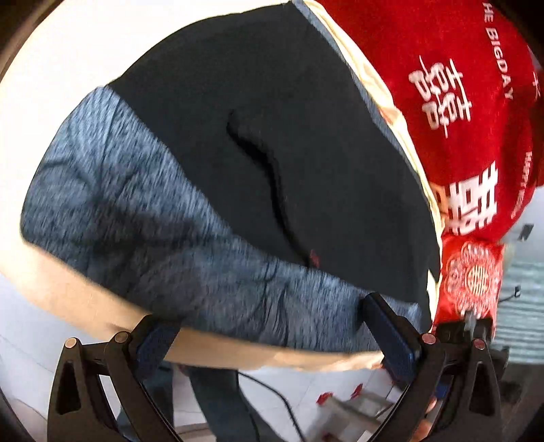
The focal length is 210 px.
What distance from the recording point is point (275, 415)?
0.861 meters

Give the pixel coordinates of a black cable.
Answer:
(272,390)

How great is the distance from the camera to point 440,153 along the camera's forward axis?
1.183 feet

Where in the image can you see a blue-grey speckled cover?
[136,211]

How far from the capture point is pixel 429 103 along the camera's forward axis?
27.1 cm

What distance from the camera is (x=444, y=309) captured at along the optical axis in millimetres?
552

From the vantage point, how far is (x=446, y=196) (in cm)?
47.0

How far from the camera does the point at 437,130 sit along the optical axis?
314 mm
